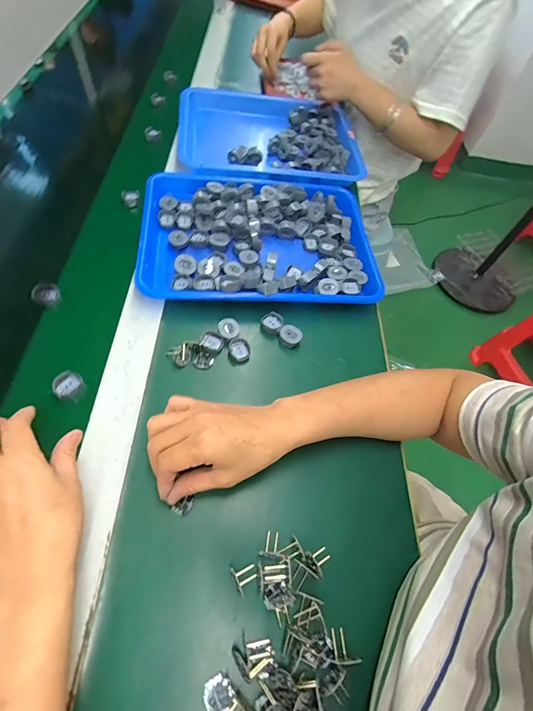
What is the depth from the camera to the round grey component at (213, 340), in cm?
42.3
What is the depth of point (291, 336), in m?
0.433
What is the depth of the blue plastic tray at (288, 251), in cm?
50.5
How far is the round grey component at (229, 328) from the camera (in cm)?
43.7
